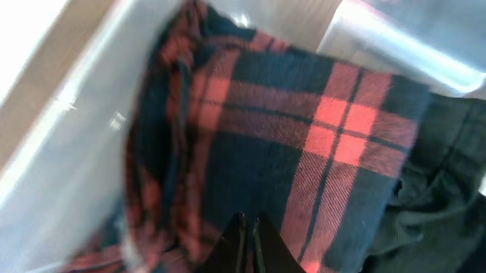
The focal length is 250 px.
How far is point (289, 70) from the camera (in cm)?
13.7
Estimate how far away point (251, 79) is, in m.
0.141
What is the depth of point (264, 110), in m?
0.135
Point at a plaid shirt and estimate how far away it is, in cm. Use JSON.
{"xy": [274, 130], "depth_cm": 13.1}
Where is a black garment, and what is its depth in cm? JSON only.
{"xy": [430, 231], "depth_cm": 15.0}
